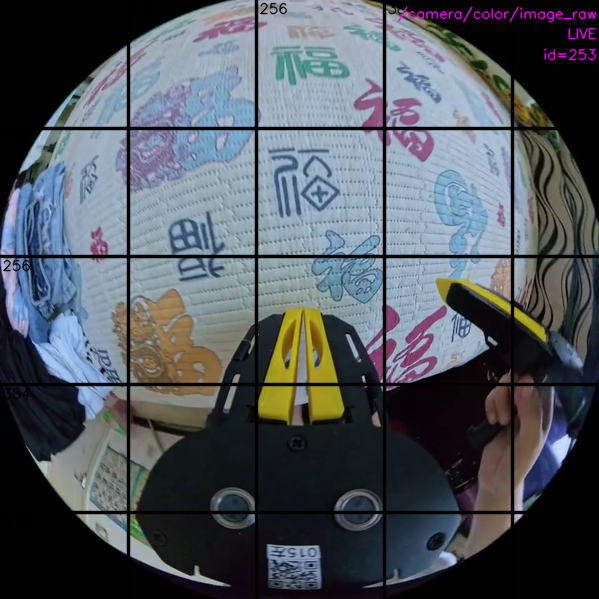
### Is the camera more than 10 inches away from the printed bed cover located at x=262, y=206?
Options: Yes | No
No

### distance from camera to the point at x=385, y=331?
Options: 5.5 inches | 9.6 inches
9.6 inches

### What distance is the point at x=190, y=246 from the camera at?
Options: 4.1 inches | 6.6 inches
6.6 inches

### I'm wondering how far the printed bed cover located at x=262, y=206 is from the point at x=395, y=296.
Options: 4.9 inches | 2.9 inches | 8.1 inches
8.1 inches

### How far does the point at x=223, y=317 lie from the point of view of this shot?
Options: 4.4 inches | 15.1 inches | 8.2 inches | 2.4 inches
8.2 inches

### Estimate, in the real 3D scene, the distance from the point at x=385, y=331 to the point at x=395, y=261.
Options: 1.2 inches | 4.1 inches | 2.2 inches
4.1 inches

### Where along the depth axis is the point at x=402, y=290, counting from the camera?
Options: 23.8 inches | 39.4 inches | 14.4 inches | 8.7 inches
8.7 inches

